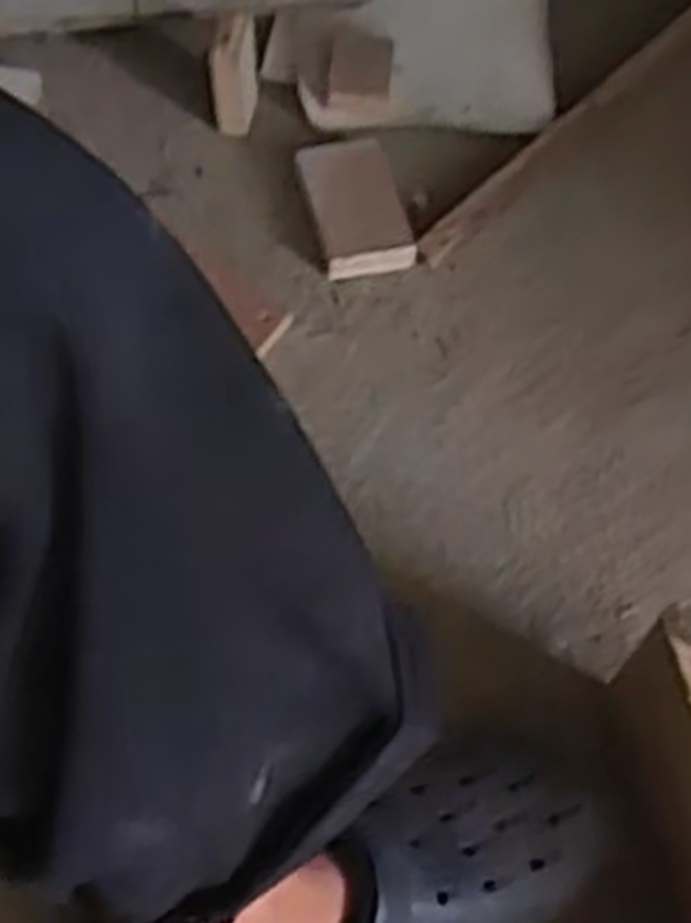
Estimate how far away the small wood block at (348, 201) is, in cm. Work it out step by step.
Edge pixels: (335, 141), (377, 276)
Physical size ≈ 9.2 cm
Apparent size = √((377 − 335)² + (276 − 141)²) = 141 px
Focal length ≈ 1410 px
Depth = focal length × physical size / apparent size = 1410 × 9.2 / 141 = 92.0 cm
